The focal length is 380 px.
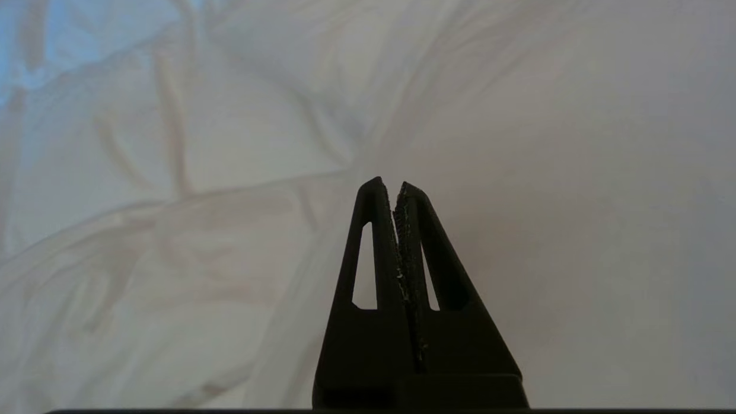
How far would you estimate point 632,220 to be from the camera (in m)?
0.168

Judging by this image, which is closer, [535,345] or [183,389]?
[535,345]

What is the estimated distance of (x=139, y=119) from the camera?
0.501m

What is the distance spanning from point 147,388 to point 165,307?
0.071 m

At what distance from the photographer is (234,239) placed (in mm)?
342

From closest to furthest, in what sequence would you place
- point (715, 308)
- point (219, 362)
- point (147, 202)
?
point (715, 308), point (219, 362), point (147, 202)

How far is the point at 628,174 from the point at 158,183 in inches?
17.66

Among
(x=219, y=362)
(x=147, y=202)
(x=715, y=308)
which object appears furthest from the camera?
(x=147, y=202)

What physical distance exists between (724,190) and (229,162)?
40.2 centimetres

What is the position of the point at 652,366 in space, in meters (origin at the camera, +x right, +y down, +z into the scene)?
(0.117, 0.066, 0.158)

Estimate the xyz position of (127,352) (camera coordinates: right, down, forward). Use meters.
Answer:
(-0.204, 0.123, 0.323)

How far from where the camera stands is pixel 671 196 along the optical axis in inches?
6.43

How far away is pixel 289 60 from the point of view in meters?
0.378

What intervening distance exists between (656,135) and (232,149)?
1.252 feet

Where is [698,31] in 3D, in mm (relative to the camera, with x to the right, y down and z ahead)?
(146, -78, 171)

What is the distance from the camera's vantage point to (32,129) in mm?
598

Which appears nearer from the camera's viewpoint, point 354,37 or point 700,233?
point 700,233

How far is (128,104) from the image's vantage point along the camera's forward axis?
521 millimetres

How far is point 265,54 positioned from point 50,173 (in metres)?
0.367

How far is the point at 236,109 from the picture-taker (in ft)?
1.476

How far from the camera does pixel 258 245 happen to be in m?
0.332

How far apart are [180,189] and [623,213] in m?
0.410
